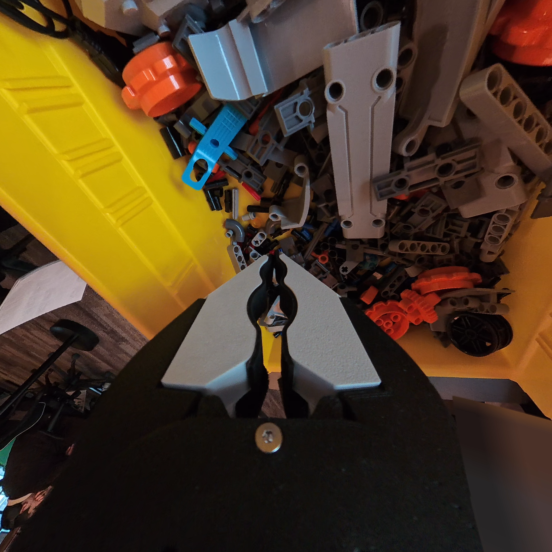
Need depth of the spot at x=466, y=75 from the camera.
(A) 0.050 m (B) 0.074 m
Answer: B
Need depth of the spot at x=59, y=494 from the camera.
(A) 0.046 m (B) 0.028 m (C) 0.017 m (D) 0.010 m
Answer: A
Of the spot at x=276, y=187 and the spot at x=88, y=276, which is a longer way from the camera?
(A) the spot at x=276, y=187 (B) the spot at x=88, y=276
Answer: A
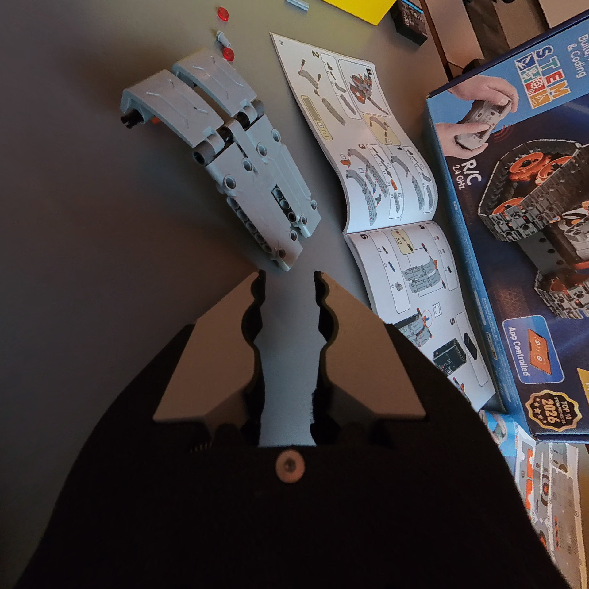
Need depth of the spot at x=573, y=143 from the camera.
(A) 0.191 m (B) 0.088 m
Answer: A
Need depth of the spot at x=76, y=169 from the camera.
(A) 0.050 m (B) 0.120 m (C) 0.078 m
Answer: B
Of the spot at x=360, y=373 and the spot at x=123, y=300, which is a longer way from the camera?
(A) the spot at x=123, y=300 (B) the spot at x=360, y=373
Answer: A
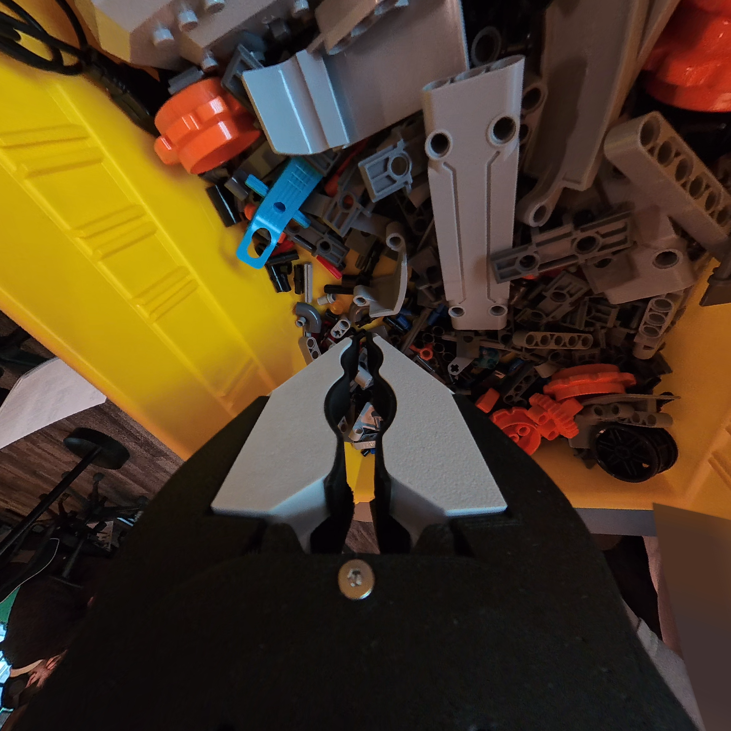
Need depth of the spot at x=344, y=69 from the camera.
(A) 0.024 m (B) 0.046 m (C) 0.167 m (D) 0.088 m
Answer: D
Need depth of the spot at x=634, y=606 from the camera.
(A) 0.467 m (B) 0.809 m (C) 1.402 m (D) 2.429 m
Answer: A
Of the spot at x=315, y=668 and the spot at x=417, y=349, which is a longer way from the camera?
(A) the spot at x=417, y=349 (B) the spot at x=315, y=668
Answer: A
